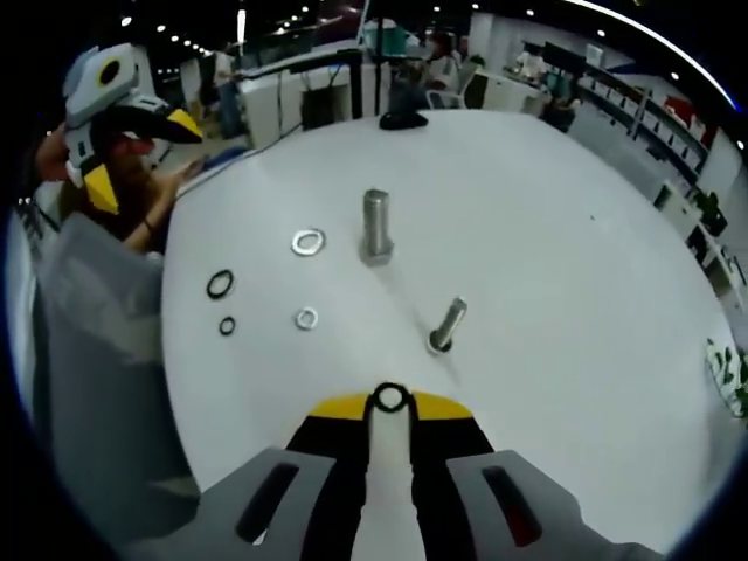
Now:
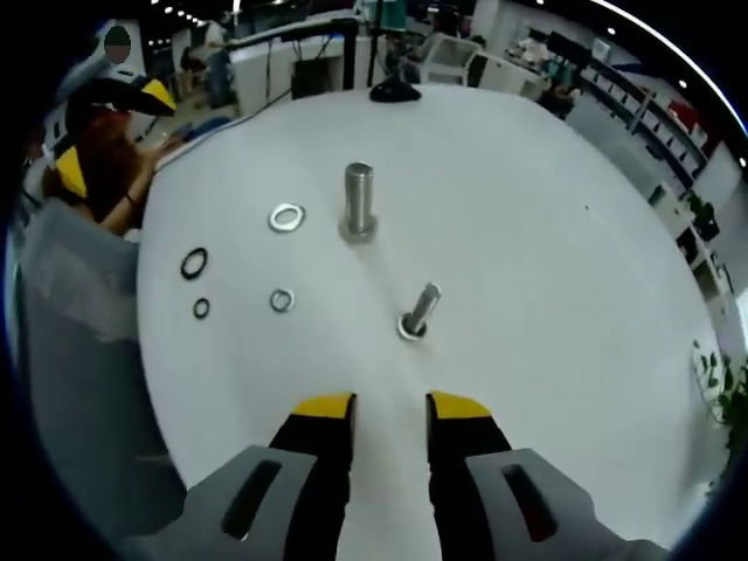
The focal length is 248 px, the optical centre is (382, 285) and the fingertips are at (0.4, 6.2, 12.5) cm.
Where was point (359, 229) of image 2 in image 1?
[377, 251]
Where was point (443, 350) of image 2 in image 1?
[469, 362]
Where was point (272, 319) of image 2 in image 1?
[297, 337]
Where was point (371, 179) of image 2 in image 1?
[387, 204]
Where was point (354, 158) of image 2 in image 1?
[371, 185]
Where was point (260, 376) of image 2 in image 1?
[285, 388]
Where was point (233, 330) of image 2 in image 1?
[259, 346]
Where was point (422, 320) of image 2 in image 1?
[448, 335]
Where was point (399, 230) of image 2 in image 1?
[414, 250]
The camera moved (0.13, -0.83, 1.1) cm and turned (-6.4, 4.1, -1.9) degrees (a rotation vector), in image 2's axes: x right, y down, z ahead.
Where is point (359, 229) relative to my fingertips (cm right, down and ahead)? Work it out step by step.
In image 1: (377, 251)
Lens distortion: small
With the camera's turn undone = (377, 251) rotated by (6.4, -4.1, 1.9) degrees = (360, 222)
Disparity in y = 222 - 229 = -7 px, too small to triangulate
Depth by eye: about 19.8 cm
Right of the camera = (x - centre x) * depth / focal length = (359 - 382) * 19.8 / 248 = -1.8 cm
Down from the camera = (y - centre y) * depth / focal length = (229 - 285) * 19.8 / 248 = -4.5 cm
Offset = (right, down, depth) - fingertips = (-1.8, -4.5, 19.8) - (0.4, 6.2, 12.5) = (-2.2, -10.7, 7.3) cm
Between the fingers? no
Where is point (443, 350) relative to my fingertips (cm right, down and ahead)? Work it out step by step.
In image 1: (469, 362)
Lens distortion: too large to triangulate
Depth by eye: about 16.9 cm
Right of the camera: about 4.3 cm
Down from the camera: about 4.6 cm
Offset = (right, down, depth) - fingertips = (4.3, 4.6, 16.9) - (0.4, 6.2, 12.5) = (3.9, -1.6, 4.4) cm
Between the fingers? no
